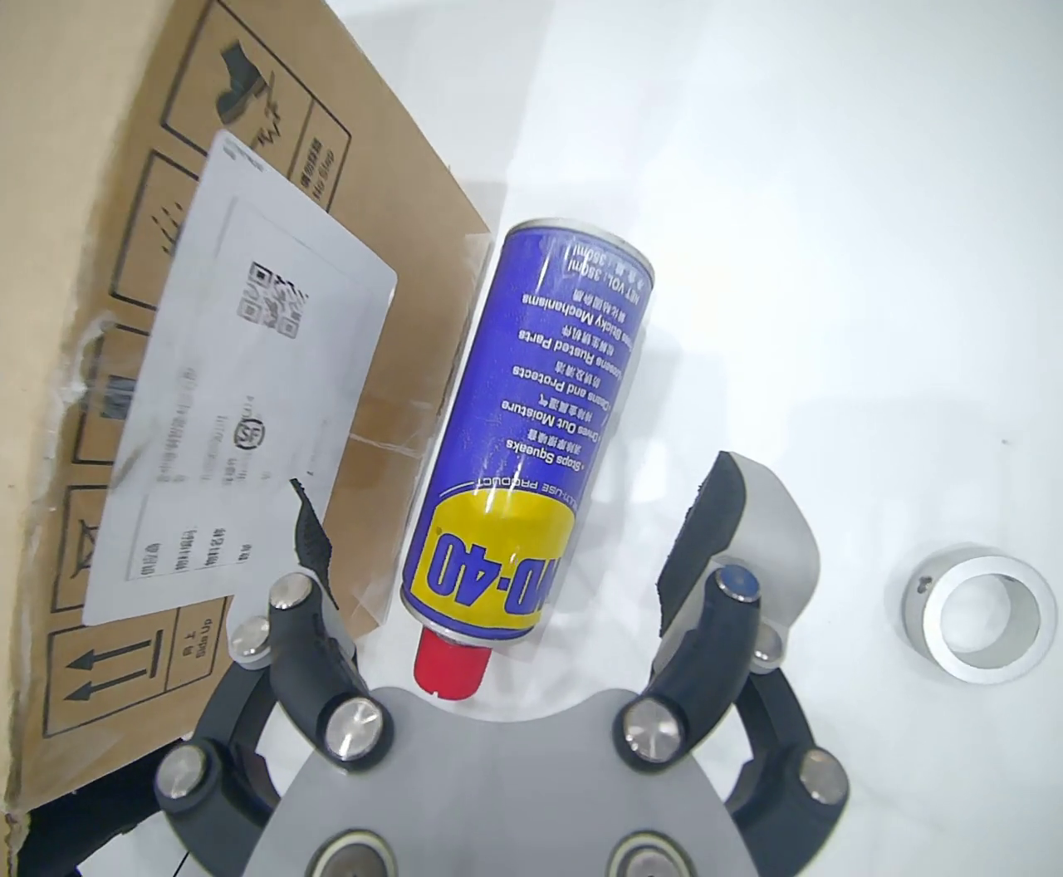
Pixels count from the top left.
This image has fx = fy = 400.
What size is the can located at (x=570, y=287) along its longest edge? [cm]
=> Roughly 20.8 cm.
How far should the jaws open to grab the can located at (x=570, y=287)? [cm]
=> Just about 6.2 cm.
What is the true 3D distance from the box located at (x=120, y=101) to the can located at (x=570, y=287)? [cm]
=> approx 12.8 cm
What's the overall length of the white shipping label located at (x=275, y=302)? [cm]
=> 13.6 cm.
